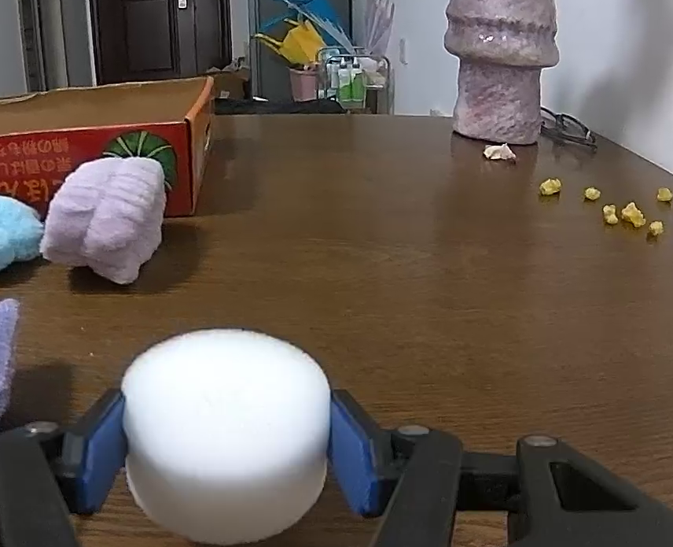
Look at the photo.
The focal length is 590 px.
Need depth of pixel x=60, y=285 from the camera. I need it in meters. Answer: 0.309 m
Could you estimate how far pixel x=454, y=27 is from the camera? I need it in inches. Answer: 24.4 in
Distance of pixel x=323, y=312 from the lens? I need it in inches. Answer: 11.7 in
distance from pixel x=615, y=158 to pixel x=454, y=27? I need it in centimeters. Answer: 23.9 cm
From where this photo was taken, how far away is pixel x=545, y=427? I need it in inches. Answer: 8.9 in
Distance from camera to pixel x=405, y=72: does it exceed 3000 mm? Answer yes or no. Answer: No
